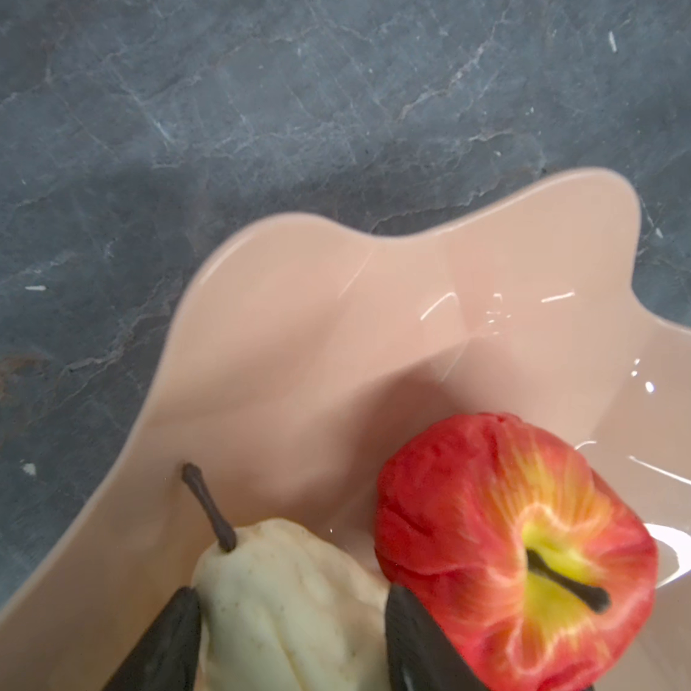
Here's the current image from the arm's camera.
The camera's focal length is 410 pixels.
If the gripper were directly over the pale pear at <284, 620> but should be over the red apple at <505, 556>, which way should it shift to correct the error, left or right?
right

Which way, right or left, should you tell someone standing behind the camera and facing the same way to turn so the red apple at <505, 556> is straight ahead?
right

